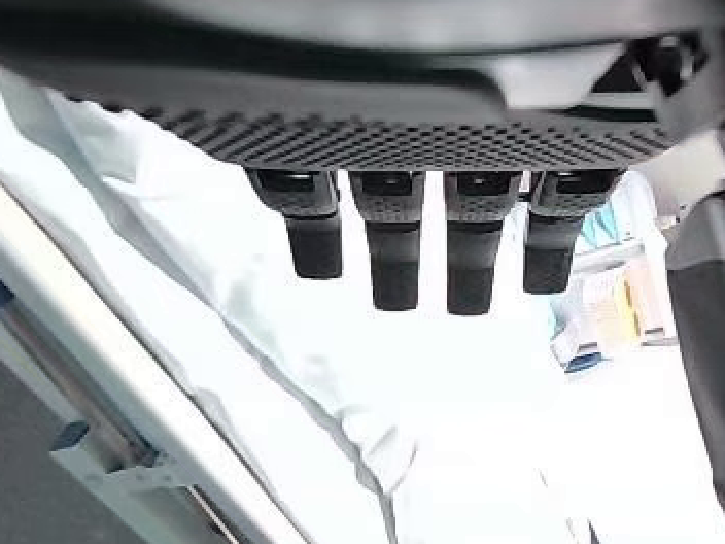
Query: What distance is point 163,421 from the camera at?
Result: Maybe 16.8 inches.
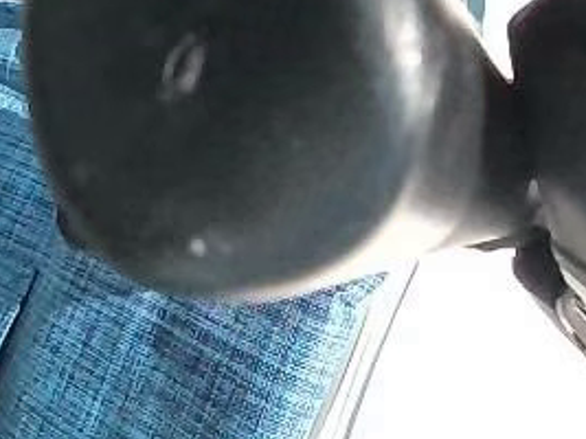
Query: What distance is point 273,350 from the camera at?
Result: Maybe 7.2 inches.
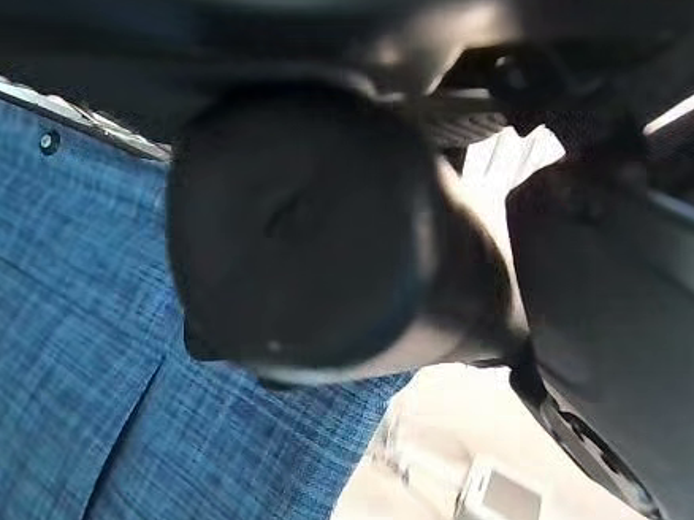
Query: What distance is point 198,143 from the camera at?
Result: Maybe 2.3 inches.
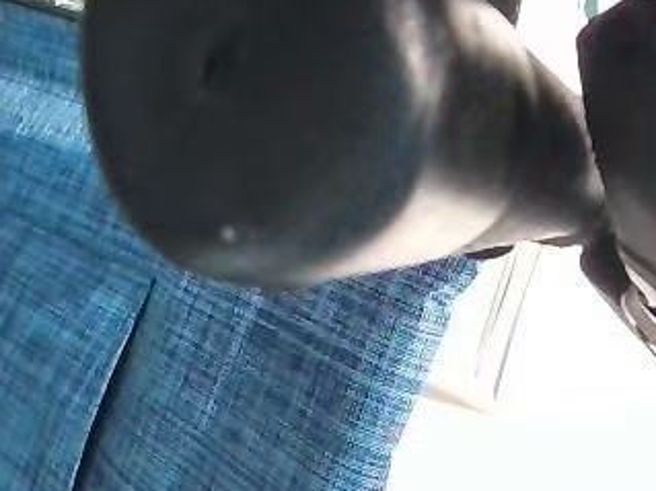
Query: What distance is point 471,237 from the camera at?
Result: Maybe 2.9 inches.
